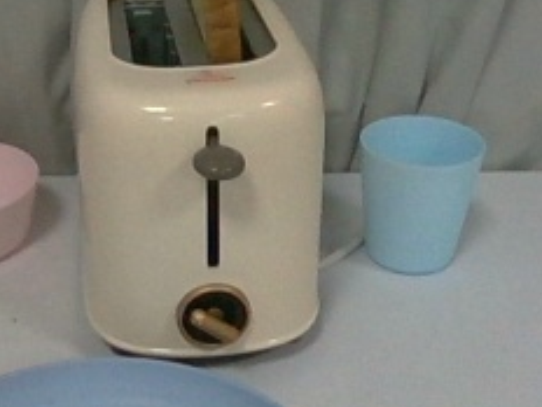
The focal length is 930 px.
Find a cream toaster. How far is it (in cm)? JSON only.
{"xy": [199, 157], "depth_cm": 44.2}
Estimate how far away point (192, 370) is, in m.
0.475
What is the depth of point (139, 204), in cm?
46.8
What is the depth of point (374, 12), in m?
0.634
